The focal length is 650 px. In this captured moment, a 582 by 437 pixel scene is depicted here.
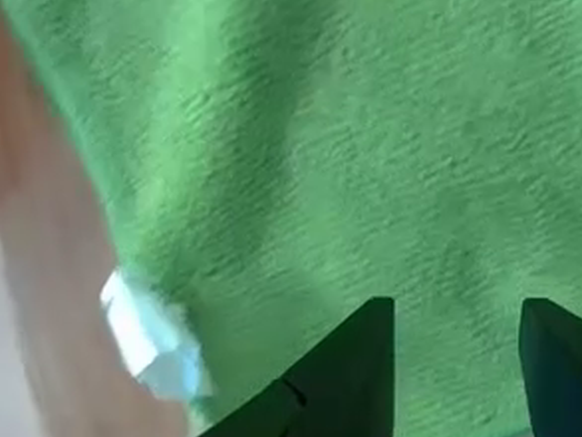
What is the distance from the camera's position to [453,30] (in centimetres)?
11.9

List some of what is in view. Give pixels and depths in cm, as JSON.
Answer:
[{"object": "white label", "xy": [151, 338], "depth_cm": 14.7}]

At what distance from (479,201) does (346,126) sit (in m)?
0.03

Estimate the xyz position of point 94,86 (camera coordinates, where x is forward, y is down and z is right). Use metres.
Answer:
(0.147, -0.028, -0.041)

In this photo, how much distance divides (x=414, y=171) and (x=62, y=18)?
81 mm

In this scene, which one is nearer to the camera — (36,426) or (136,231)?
(136,231)

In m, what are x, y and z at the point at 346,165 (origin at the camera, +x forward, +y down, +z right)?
(0.131, -0.011, 0.012)

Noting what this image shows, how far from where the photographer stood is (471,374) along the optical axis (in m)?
0.13

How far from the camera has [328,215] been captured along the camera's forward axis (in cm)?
13.5

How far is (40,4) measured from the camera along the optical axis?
5.77 inches

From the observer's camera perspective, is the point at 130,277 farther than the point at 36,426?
No

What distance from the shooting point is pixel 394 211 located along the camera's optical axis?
0.13 meters

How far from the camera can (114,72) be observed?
14.5 centimetres

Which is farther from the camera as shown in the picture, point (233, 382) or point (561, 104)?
point (233, 382)

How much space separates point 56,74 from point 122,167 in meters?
0.03

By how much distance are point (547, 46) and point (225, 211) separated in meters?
0.07

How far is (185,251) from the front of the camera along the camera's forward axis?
0.14 m

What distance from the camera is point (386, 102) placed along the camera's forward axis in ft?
0.41
